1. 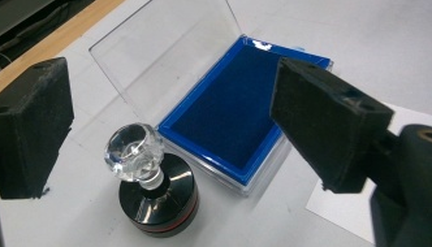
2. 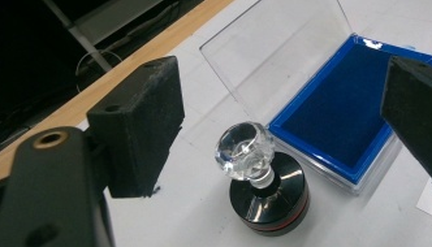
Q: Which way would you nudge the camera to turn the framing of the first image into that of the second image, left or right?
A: left
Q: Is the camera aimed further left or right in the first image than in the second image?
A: right
